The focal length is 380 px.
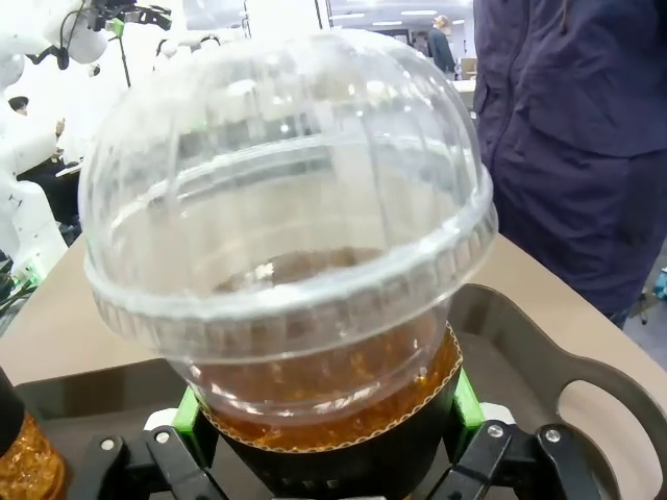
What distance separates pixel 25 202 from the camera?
25.43 inches

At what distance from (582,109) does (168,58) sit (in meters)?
2.531

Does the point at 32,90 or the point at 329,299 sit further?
the point at 32,90

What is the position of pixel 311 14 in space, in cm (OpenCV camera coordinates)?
(-30.8, -323.0, 423.3)

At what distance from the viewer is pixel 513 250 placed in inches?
13.20

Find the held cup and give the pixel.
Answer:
(291, 241)

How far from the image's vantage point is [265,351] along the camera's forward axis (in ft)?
0.222

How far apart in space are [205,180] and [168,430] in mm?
69

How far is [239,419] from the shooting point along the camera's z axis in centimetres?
8.6

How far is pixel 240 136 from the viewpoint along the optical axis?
7.7 centimetres

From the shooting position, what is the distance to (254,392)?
0.266 feet

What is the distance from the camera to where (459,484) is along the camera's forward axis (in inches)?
2.72

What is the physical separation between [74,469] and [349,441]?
0.704 ft

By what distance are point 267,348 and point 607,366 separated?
0.176m

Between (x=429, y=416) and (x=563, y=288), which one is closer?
(x=429, y=416)

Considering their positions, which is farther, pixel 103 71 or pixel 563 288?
pixel 103 71

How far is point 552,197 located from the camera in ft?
1.260

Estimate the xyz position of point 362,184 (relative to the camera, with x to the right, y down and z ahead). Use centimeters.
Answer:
(0.6, -1.6, 7.9)
